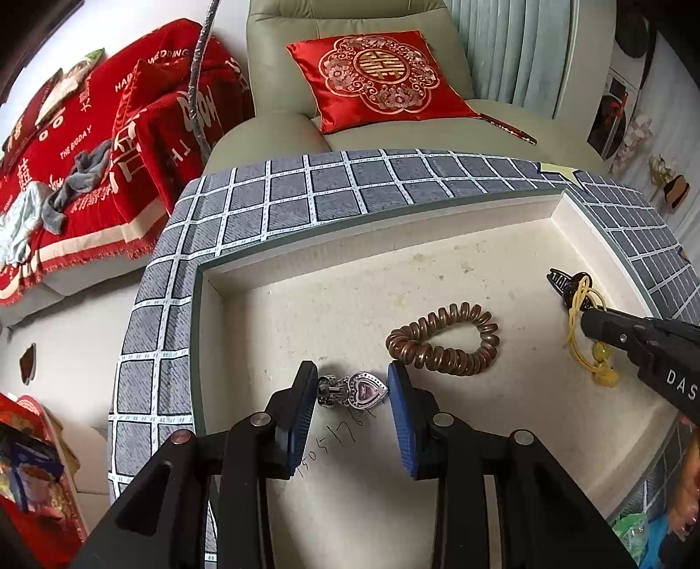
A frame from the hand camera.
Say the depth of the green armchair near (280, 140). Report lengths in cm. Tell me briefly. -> It's 40.9 centimeters away.
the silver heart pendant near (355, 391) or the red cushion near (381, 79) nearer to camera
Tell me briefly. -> Pretty sure it's the silver heart pendant.
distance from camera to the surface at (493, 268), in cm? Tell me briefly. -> That's 16.3 centimeters.
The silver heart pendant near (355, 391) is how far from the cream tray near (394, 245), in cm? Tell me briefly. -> That's roughly 9.4 centimeters.
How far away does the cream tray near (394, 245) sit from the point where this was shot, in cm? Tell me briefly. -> That's 17.0 centimeters.
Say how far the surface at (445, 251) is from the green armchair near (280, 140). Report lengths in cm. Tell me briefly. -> Close to 39.4 centimeters.
